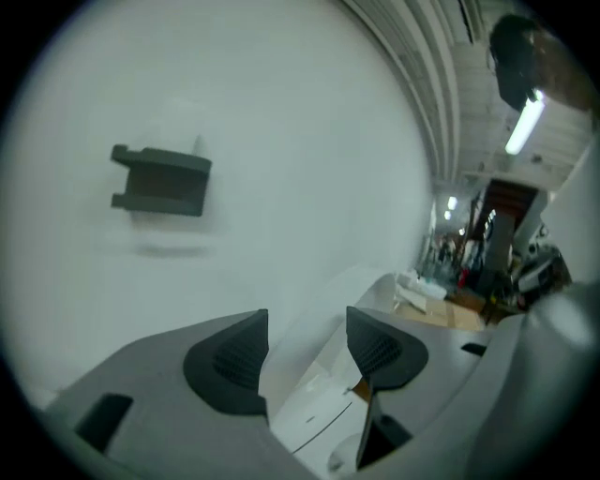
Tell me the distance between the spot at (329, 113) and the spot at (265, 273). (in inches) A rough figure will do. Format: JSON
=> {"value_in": 23}
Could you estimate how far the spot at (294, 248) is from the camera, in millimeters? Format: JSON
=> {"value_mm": 443}
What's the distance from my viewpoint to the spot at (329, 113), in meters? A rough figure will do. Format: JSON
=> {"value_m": 0.40}
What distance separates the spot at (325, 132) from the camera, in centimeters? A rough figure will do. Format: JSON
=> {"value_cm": 41}
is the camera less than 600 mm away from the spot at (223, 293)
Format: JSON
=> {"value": true}
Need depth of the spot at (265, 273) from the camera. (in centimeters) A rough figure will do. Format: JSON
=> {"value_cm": 39}
